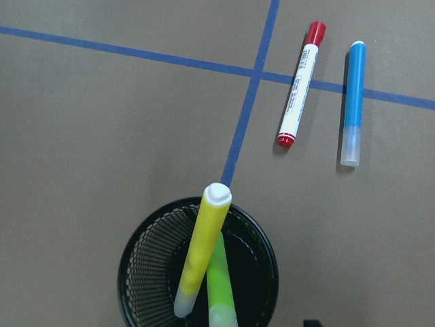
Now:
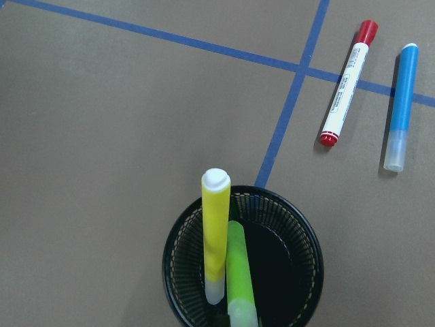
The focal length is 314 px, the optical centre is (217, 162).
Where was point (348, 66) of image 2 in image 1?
[300, 67]
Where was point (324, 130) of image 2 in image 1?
[281, 132]
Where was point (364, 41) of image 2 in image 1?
[313, 42]
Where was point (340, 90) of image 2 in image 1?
[293, 91]
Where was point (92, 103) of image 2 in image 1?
[49, 123]
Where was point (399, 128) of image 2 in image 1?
[352, 124]
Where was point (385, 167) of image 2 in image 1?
[342, 163]
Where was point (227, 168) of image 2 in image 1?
[189, 178]
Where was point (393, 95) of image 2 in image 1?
[345, 92]
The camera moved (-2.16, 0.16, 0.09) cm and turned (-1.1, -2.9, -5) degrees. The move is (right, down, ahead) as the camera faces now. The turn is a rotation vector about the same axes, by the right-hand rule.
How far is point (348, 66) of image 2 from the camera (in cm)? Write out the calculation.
Match in image 1: (300, 67)
Lens distortion: small
Corrected for the turn = (300, 67) rotated by (1.1, 2.9, 5) degrees = (326, 67)
Shift in x = 326 - 348 = -22 px
Pixels from centre = 326 - 217 = 109 px
Depth = (focal length · move right - pixels from centre · move ahead) / shift = (314 · (-2.16) - 109 · 0.09) / (-22) = (-678.24 - 9.81) / (-22) = -688.05 / (-22) = 31.3 cm
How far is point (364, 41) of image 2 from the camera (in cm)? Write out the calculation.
Match in image 1: (313, 42)
Lens distortion: small
Corrected for the turn = (313, 42) rotated by (1.1, 2.9, 5) degrees = (342, 43)
Shift in x = 342 - 364 = -22 px
Pixels from centre = 342 - 217 = 125 px
Depth = (focal length · move right - pixels from centre · move ahead) / shift = (314 · (-2.16) - 125 · 0.09) / (-22) = (-678.24 - 11.25) / (-22) = -689.49 / (-22) = 31.3 cm
